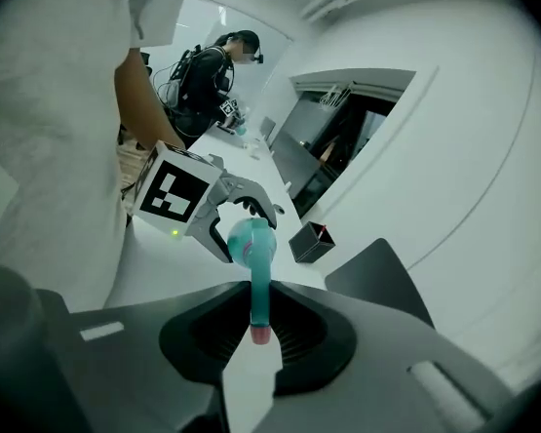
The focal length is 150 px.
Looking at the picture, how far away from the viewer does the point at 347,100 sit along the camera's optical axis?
3.409ft

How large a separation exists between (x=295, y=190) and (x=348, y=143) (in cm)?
103.9

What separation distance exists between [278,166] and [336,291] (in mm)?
879

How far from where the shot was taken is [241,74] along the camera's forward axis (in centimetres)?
165.5

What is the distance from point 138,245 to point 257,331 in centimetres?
31.0

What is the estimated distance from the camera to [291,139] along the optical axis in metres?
0.956

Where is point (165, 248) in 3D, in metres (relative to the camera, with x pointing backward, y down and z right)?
(-0.281, 0.074, -0.233)

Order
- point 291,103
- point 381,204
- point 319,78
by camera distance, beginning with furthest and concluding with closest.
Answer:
point 291,103 → point 319,78 → point 381,204

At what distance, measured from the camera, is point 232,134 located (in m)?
1.142

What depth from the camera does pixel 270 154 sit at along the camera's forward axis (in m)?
1.221

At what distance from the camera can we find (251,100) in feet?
6.424

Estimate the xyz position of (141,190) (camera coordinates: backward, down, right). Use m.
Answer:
(-0.098, -0.020, -0.109)

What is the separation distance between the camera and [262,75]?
5.573 ft

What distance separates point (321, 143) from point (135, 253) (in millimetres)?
1575

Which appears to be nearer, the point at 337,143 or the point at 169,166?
the point at 169,166

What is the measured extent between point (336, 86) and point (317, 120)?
0.453m

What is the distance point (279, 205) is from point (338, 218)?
32.5 centimetres

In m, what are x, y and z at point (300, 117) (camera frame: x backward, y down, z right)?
(-1.839, -1.416, 0.455)

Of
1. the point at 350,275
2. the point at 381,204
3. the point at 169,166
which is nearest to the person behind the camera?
the point at 169,166

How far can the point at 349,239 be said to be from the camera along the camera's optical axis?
0.657 metres

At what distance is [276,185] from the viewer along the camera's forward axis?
2.698 feet

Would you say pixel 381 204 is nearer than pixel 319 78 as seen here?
Yes

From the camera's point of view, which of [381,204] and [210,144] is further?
[210,144]
